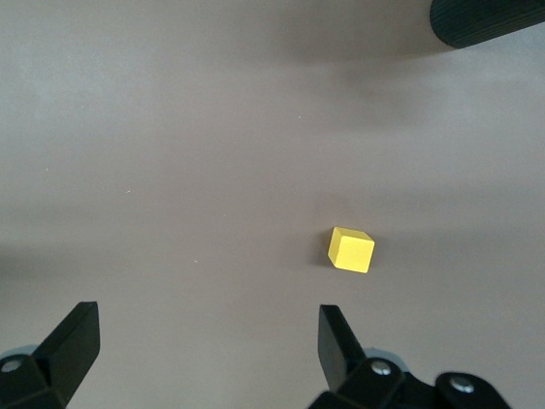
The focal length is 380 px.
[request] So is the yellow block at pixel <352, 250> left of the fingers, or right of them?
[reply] right
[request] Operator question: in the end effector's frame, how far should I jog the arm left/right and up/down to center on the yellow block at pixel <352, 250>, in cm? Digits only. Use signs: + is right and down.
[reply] (17.9, 8.7)
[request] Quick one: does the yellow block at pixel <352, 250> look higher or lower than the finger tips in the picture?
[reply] higher
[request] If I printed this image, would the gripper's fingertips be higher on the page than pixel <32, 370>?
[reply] yes
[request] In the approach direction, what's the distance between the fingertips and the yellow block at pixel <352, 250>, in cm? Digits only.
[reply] 36.2
